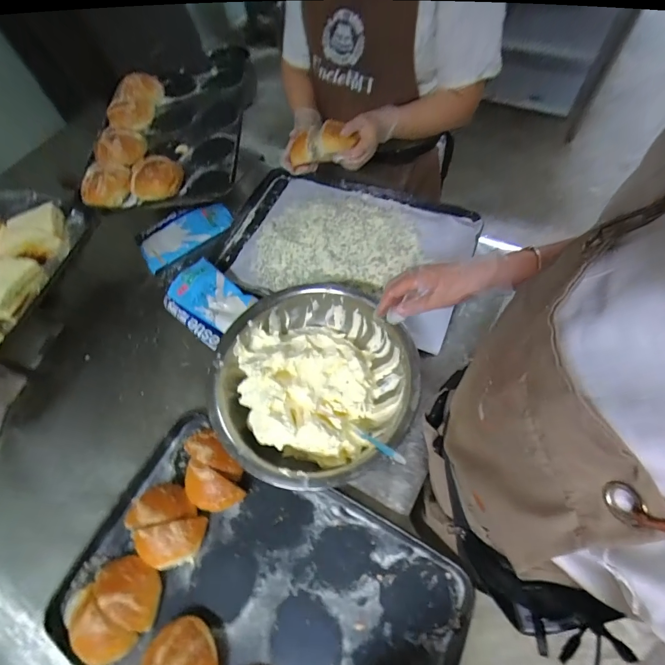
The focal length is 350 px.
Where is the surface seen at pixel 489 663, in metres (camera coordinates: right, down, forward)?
(0.493, 1.037, 1.108)

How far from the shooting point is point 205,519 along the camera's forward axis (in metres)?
0.625

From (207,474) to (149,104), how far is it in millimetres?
1039

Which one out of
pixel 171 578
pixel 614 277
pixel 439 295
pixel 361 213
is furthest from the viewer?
pixel 361 213

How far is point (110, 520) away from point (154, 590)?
150mm

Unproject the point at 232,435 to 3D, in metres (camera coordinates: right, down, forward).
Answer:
(-0.167, 0.171, 0.591)

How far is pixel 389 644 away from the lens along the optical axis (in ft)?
1.732

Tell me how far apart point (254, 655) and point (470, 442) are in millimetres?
494

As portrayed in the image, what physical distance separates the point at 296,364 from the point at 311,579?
356mm

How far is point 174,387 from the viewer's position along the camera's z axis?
772 millimetres

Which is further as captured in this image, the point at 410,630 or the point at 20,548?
the point at 20,548

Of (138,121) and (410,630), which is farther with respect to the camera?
(138,121)

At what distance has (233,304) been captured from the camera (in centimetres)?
80.8

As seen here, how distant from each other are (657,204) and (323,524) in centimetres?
61.3

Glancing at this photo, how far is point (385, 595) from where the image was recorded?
0.558 metres

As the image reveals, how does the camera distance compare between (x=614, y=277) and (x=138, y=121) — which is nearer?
(x=614, y=277)

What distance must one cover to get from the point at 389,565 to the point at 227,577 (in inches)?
10.79

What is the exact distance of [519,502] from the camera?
0.267 meters

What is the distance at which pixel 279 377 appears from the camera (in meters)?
0.663

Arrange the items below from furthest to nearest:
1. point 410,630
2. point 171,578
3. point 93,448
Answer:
point 93,448 → point 171,578 → point 410,630

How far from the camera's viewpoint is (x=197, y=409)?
28.44 inches

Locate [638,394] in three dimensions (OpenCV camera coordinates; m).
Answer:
(0.172, 0.035, 0.199)

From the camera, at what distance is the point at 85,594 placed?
1.884 ft
